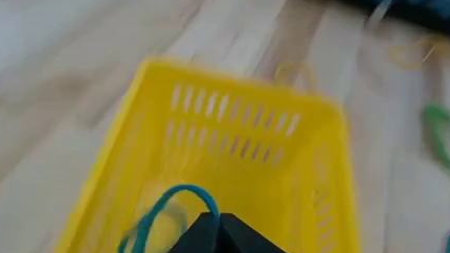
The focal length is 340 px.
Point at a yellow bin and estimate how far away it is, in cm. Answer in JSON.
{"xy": [221, 132], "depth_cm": 21.1}
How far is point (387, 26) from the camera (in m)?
0.379
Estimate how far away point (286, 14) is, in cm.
36.0
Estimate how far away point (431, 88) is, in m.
0.318
